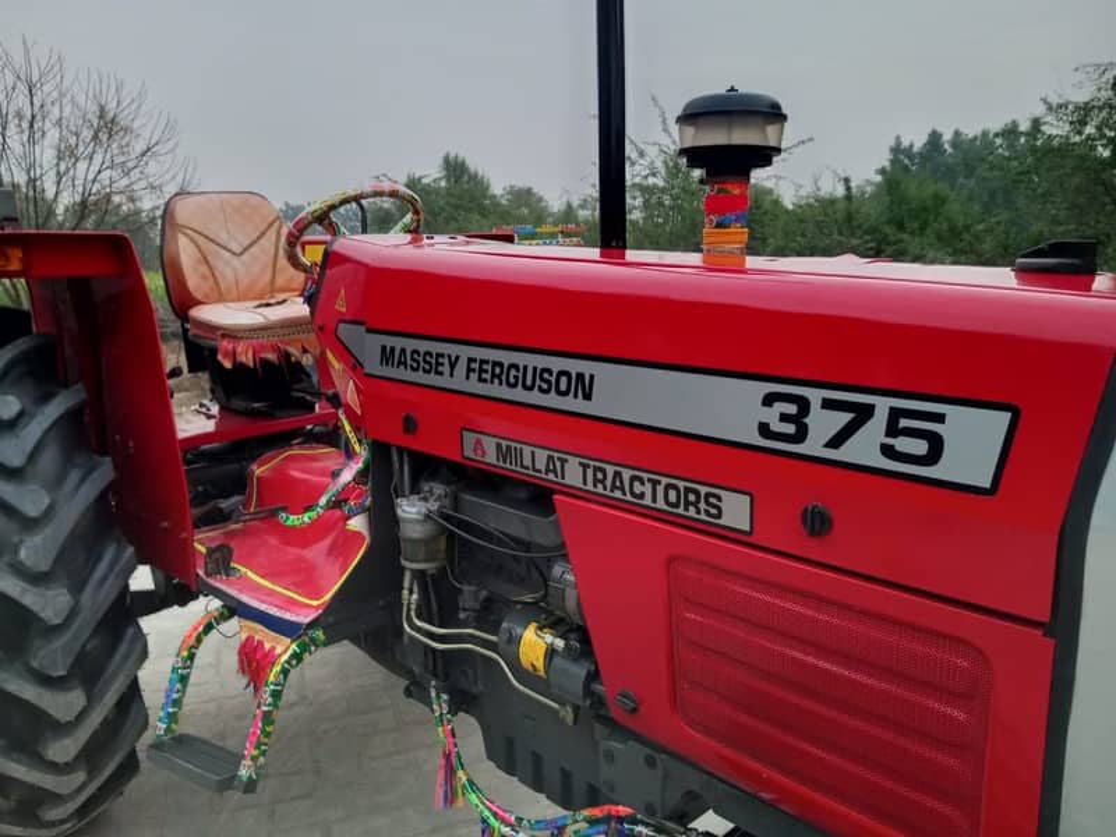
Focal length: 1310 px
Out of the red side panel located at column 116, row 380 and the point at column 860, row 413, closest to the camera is the point at column 860, row 413.
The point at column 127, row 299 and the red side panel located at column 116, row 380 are 0.7 ft apart.
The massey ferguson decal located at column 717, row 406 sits 6.7 ft from the camera.
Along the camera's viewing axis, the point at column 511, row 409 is 7.7 ft out.
